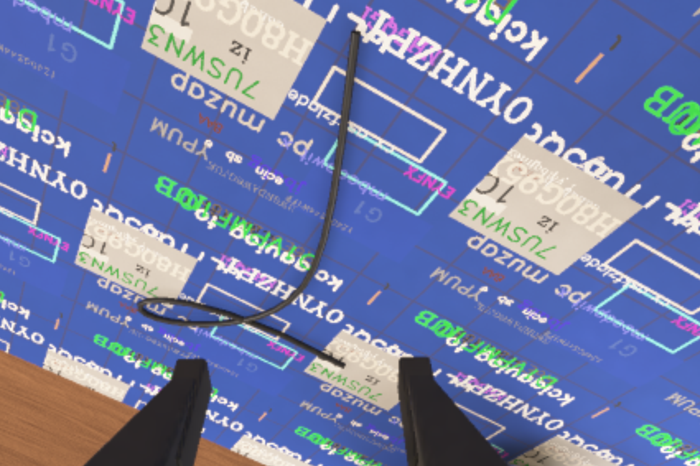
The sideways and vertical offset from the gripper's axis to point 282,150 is 1.5 centimeters to the left and 1.2 centimeters up.
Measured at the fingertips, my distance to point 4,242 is 25.4 centimeters.
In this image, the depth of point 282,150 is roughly 24.1 centimeters.
